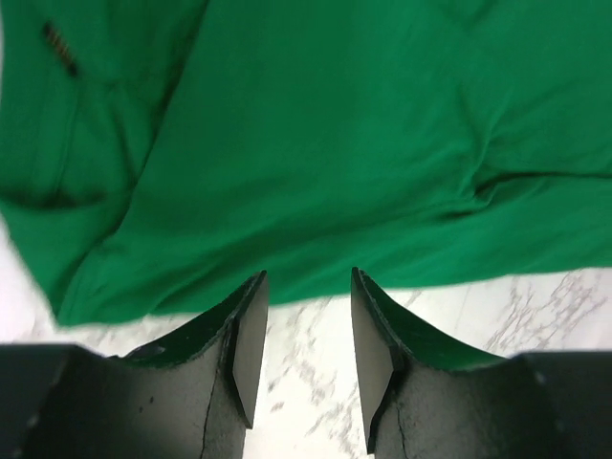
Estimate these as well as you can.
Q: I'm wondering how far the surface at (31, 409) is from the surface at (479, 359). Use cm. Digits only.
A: 6.7
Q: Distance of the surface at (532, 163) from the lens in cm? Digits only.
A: 26.9
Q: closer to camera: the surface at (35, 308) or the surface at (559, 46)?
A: surface at (35, 308)
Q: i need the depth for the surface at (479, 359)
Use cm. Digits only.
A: 6.9
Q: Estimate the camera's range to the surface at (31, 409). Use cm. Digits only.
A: 3.1
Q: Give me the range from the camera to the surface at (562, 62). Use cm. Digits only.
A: 24.0
